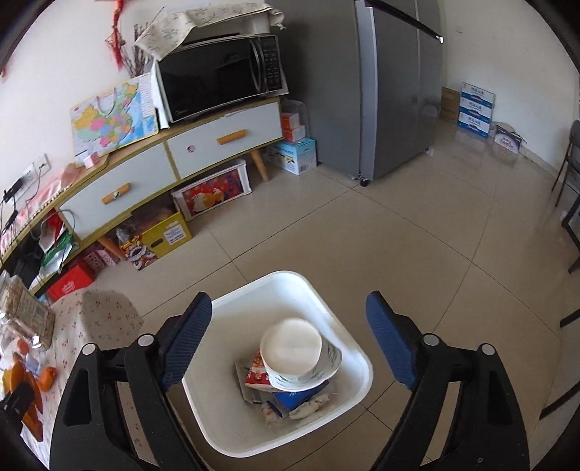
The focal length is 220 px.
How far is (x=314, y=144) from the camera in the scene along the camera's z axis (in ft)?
3.403

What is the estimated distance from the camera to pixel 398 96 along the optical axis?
0.713 metres

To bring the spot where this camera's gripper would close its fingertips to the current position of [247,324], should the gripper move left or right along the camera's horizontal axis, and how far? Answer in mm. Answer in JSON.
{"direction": "left", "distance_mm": 75}

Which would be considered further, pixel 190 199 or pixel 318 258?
pixel 190 199

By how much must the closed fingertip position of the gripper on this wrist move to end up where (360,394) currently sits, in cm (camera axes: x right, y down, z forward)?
(7.9, 14.4, 7.0)

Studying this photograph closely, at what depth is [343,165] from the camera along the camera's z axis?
0.977m

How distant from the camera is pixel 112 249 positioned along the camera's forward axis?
0.709 metres

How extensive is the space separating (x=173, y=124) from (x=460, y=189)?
129.2 cm

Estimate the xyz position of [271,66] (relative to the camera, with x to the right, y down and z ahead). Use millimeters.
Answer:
(-71, -637, 655)

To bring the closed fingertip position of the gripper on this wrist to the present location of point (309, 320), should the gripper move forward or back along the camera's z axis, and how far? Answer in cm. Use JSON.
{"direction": "forward", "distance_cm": 23.0}

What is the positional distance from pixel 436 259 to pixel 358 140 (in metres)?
0.549

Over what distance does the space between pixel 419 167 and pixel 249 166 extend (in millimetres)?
914

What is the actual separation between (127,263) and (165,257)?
8.30 inches

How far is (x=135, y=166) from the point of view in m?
0.609

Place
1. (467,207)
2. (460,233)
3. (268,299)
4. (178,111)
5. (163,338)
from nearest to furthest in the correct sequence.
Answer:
(163,338) < (268,299) < (178,111) < (460,233) < (467,207)

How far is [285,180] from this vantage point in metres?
1.053

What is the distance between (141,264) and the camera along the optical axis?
2.360 feet

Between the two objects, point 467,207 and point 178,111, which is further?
point 467,207

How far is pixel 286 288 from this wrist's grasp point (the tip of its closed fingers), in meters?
0.220

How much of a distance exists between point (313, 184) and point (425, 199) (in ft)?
1.691

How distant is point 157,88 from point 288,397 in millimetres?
939

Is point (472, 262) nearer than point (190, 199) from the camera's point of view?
Yes

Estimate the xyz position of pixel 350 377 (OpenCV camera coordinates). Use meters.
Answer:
(0.092, 0.216, 0.285)

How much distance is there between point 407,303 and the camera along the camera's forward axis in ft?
1.753

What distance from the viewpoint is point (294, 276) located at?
1.078 ft

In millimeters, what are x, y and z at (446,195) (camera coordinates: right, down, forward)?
(737, -195, 854)

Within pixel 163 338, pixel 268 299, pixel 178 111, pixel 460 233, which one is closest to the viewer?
pixel 163 338
